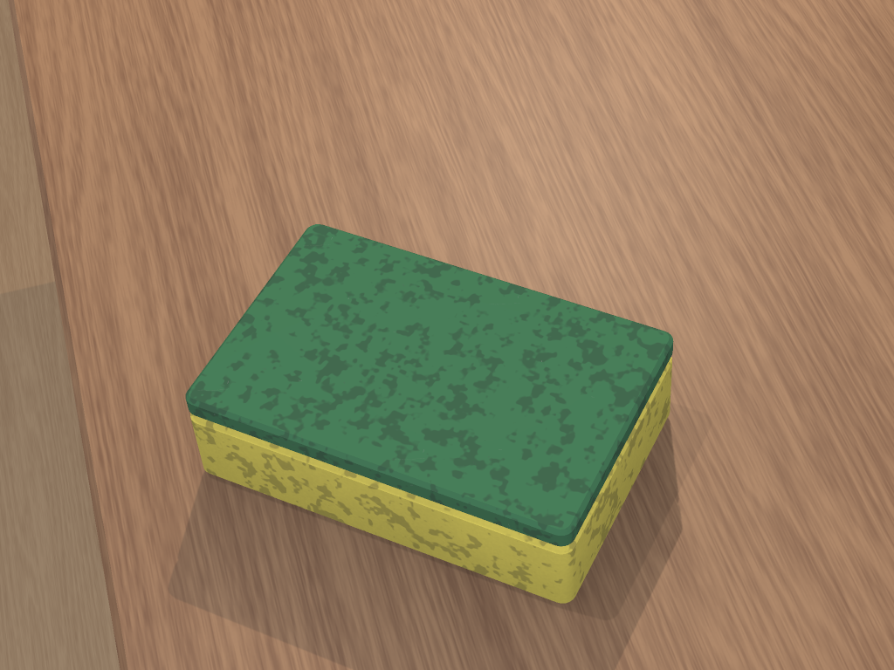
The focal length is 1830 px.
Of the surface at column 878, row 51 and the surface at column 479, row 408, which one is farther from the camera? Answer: The surface at column 878, row 51.
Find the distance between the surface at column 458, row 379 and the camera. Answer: 42.8 centimetres.
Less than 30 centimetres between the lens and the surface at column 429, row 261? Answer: No.
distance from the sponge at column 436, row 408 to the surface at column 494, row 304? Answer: 3.5 centimetres.
